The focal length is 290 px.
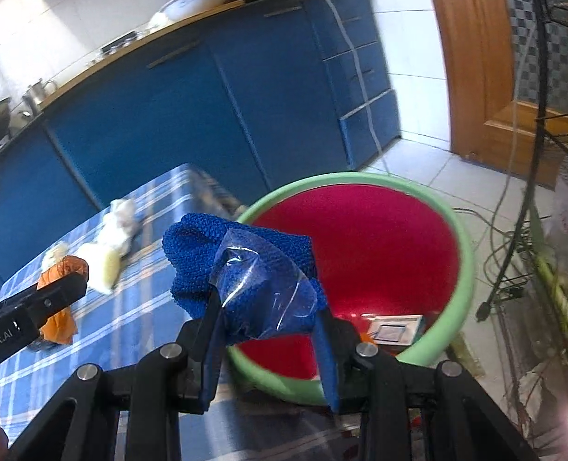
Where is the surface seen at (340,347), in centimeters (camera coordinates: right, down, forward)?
(1.8, 3.6, 8.2)

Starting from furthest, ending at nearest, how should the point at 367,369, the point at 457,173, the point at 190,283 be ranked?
the point at 457,173
the point at 190,283
the point at 367,369

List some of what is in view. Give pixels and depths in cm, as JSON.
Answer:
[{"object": "basin", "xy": [465, 288], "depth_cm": 16.5}]

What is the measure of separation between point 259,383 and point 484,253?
0.845m

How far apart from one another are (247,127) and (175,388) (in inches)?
32.63

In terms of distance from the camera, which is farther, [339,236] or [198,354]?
[339,236]

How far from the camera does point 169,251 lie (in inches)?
4.89

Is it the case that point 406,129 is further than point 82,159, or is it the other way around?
point 406,129

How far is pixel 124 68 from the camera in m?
0.524

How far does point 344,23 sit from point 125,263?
106.9 cm

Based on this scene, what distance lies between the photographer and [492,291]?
1.785ft

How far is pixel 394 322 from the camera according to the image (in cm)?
38.7

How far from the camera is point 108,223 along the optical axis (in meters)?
0.308

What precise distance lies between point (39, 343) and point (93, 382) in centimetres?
28.1

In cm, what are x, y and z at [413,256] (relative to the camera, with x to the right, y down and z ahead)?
(15.6, 3.2, 31.7)

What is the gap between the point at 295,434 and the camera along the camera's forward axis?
209 mm

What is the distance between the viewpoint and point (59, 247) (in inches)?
11.66

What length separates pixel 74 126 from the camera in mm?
508
